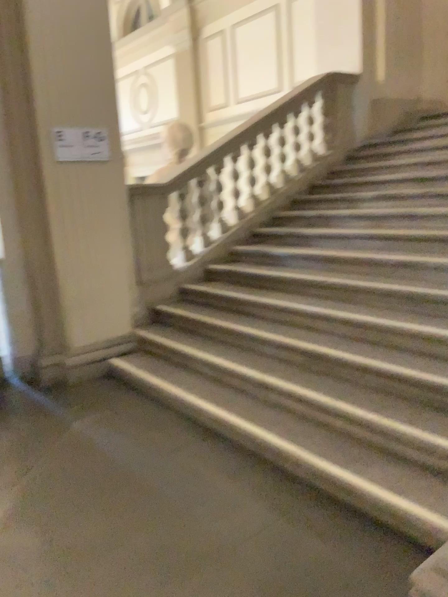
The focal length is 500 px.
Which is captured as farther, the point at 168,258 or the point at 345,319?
the point at 168,258

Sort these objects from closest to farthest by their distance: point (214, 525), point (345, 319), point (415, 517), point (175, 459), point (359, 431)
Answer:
point (415, 517) < point (214, 525) < point (359, 431) < point (175, 459) < point (345, 319)

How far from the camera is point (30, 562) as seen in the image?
201 centimetres

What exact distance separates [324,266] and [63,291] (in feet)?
6.84

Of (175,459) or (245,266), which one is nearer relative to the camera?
(175,459)

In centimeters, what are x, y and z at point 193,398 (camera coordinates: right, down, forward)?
(-20, 65, 317)

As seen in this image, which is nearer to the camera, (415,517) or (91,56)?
(415,517)

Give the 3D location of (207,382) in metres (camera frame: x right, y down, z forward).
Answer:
(-0.12, 0.59, 3.46)

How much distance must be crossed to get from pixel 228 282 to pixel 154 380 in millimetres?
1374

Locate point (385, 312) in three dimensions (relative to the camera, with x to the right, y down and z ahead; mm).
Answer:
(1029, 101, 3217)

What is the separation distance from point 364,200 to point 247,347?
7.14ft

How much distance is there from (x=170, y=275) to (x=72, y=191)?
1310mm

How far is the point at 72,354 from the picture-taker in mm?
4062

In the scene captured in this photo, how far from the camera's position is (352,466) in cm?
230

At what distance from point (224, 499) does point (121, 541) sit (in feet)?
1.64

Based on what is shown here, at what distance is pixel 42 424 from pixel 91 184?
1.84 metres

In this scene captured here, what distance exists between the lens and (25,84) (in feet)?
12.3

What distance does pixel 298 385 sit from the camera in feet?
9.68

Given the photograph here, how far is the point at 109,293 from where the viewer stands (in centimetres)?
415

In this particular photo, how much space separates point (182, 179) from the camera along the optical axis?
192 inches

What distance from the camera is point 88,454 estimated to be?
282cm

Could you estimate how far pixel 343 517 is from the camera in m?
2.15

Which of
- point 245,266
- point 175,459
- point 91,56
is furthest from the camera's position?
point 245,266
